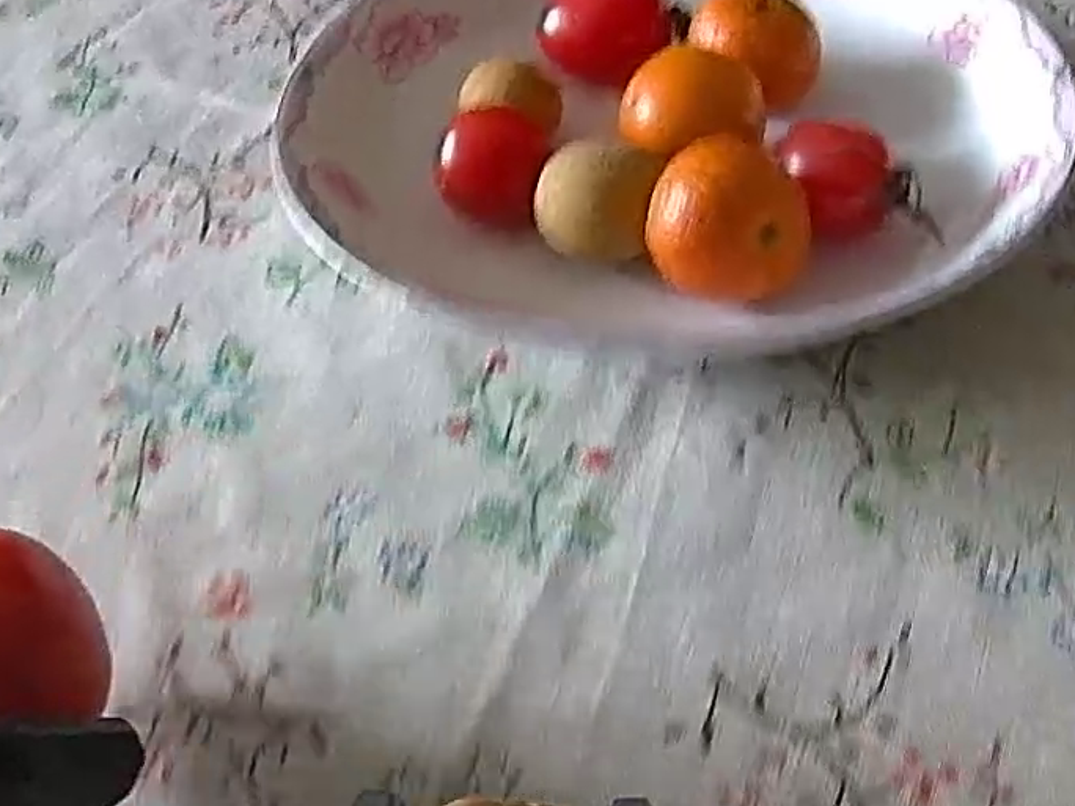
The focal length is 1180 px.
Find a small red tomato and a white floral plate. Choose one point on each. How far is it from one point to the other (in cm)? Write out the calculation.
Small red tomato: at (489, 159), depth ≈ 24.2 cm
White floral plate: at (970, 95), depth ≈ 25.0 cm
Gap across the image ≈ 11.8 cm
Depth gap = 25.0 − 24.2 = 0.8 cm
Distance = √(gap across the image² + depth gap²) = √(11.8² + 0.8²) = 11.8 cm
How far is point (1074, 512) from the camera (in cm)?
20.0
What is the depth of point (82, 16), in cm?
36.5
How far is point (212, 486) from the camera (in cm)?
23.6
